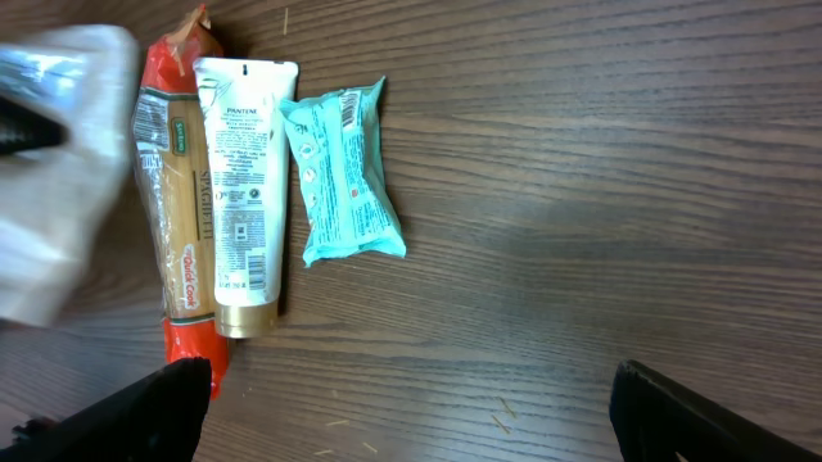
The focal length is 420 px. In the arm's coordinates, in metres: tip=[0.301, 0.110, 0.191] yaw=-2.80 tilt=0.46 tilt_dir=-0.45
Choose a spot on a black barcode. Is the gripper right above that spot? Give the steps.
Black barcode: at (254, 258)
Where the gripper would land: (507, 251)
Offset right in the image ≈ -0.184 m
Offset up in the image ≈ -0.010 m
Image right, in the arm's axes = (cos(yaw), sin(yaw)) = (cos(-2.80), sin(-2.80)) = (-0.942, -0.335)
Image up, in the arm's axes = (-sin(yaw), cos(yaw)) = (0.335, -0.942)
Move = offset right × image right + offset up × image up = -0.184 × (-0.942, -0.335) + (-0.010) × (0.335, -0.942) = (0.170, 0.071) m
Target = tip + move = (0.301, 0.110) + (0.170, 0.071) = (0.471, 0.181) m
Distance to move = √(0.170² + 0.071²) = 0.184 m
Lined up (within 0.02 m)? 0.184 ≥ 0.02, so no
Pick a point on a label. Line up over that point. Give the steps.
Label: at (186, 261)
Where the gripper would land: (507, 251)
Offset right in the image ≈ -0.238 m
Offset up in the image ≈ -0.014 m
Image right, in the arm's axes = (cos(yaw), sin(yaw)) = (cos(-2.80), sin(-2.80)) = (-0.942, -0.335)
Image up, in the arm's axes = (-sin(yaw), cos(yaw)) = (0.335, -0.942)
Move = offset right × image right + offset up × image up = -0.238 × (-0.942, -0.335) + (-0.014) × (0.335, -0.942) = (0.220, 0.093) m
Target = tip + move = (0.301, 0.110) + (0.220, 0.093) = (0.521, 0.203) m
Distance to move = √(0.220² + 0.093²) = 0.239 m
Lined up before the move (within 0.02 m)? 0.239 ≥ 0.02, so no
